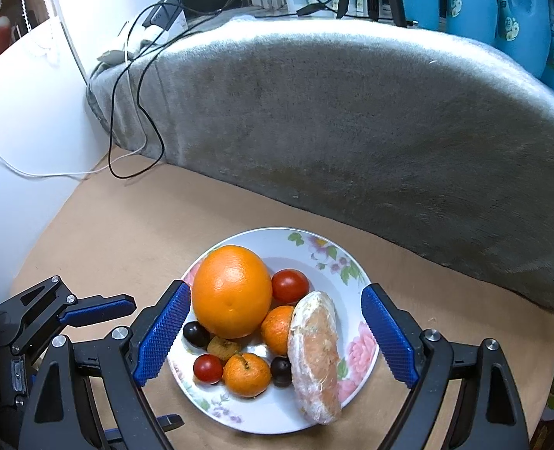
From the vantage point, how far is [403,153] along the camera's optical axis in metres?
0.142

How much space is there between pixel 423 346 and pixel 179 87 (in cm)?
28.2

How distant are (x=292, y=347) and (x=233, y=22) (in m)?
0.287

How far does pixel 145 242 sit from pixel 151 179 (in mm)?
130

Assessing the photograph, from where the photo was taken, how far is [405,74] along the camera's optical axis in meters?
0.101

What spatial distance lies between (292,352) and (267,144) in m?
0.174

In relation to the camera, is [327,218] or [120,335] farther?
[327,218]

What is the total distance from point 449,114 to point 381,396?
20.7 cm

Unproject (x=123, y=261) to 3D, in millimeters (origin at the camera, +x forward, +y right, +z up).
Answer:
(262, -200, -49)

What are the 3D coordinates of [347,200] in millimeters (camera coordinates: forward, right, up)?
(214, 65, 23)

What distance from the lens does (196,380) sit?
153 mm

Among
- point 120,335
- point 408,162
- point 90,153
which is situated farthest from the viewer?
point 90,153

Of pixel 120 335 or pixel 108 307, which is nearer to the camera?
pixel 120 335

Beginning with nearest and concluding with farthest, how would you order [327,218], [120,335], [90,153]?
[120,335] → [327,218] → [90,153]

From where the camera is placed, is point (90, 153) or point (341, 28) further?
point (90, 153)

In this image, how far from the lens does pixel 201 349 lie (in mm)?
179

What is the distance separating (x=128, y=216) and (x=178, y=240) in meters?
0.117

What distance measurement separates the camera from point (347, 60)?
0.375 feet

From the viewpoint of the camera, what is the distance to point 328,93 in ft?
0.459

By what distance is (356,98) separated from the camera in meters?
0.132

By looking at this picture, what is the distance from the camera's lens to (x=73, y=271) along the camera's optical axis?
26.2 centimetres

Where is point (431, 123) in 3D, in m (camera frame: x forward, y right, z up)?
(0.114, 0.094, 0.061)

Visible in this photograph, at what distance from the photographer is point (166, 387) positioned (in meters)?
0.168
